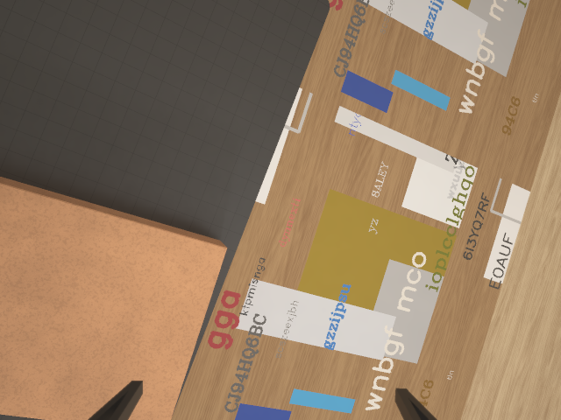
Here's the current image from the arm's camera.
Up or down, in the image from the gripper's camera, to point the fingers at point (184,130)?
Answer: Up
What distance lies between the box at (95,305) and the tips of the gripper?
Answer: 19.6 cm
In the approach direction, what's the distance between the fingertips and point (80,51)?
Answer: 18.7 cm
